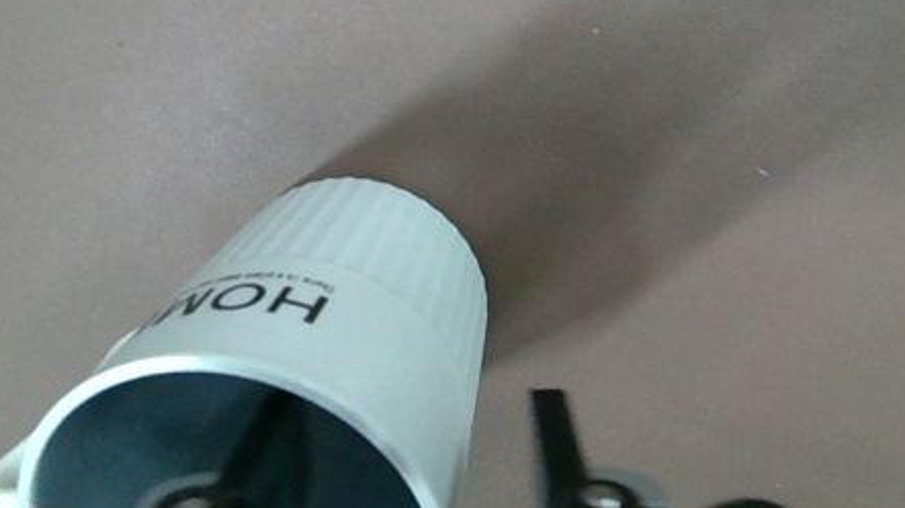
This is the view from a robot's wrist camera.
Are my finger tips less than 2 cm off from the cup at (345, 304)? no
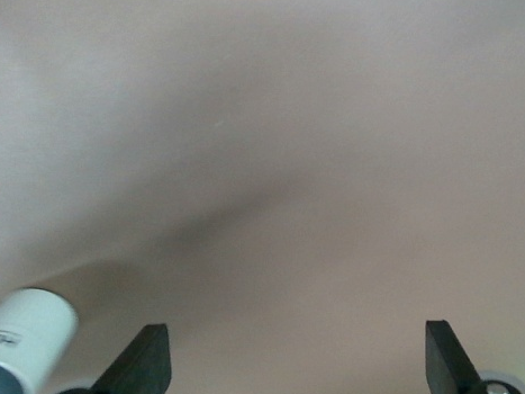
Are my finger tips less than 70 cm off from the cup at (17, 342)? yes
